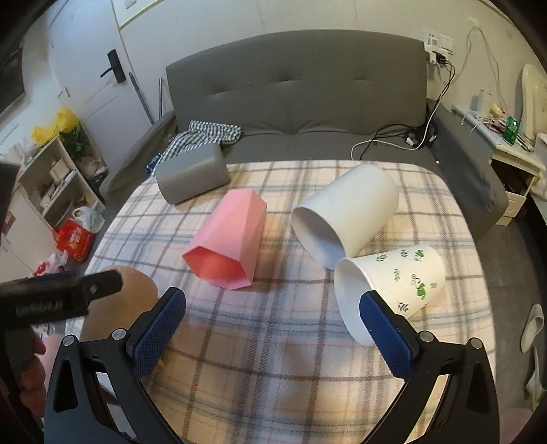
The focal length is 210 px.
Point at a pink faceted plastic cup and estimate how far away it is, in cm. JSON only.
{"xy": [229, 242], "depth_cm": 17.1}
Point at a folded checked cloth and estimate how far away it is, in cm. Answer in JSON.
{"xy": [202, 133], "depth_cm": 85.3}
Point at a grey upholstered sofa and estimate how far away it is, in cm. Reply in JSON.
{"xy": [307, 102], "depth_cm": 71.7}
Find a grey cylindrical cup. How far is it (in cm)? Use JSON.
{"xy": [191, 178], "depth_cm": 27.8}
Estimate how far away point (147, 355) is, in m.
0.061
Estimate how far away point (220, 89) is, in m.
0.748
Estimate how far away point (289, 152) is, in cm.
72.0
